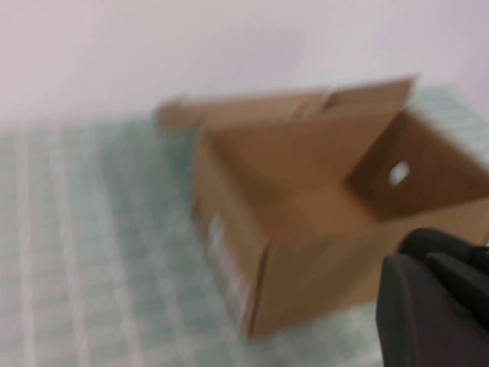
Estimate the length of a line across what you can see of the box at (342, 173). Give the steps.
Physical span ≈ 33.3 cm
Endpoints: (201, 227), (442, 136)
Span in pixels = √((442 − 201)² + (227 − 136)²) = 258 px
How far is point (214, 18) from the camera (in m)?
0.757
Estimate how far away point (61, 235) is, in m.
0.566
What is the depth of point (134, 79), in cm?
77.6
